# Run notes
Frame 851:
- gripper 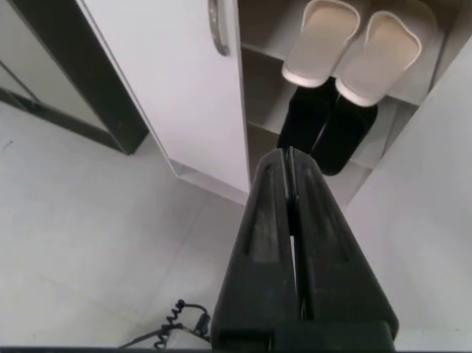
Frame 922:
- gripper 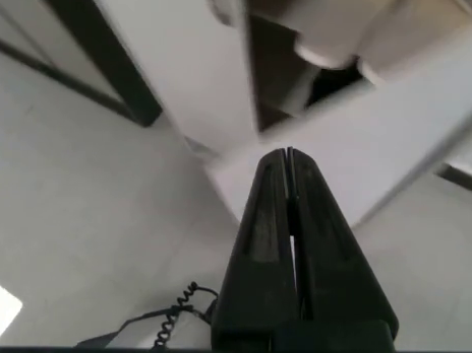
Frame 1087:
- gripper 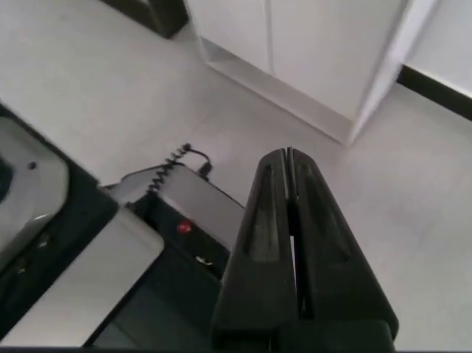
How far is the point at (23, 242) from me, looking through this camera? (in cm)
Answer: The camera is 27.5 centimetres from the point at (23, 242).
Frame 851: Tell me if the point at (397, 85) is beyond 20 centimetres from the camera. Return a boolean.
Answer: true
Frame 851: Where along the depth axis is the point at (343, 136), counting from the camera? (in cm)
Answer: 62.4 centimetres.
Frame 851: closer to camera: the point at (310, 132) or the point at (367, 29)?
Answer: The point at (367, 29), I think.
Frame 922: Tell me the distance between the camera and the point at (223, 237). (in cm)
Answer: The depth is 90.9 centimetres.
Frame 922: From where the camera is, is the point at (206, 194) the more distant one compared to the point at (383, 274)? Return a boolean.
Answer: true
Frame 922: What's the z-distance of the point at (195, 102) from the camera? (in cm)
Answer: 75.7 centimetres or so.
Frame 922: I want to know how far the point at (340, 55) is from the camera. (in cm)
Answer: Looks like 41.0 centimetres.
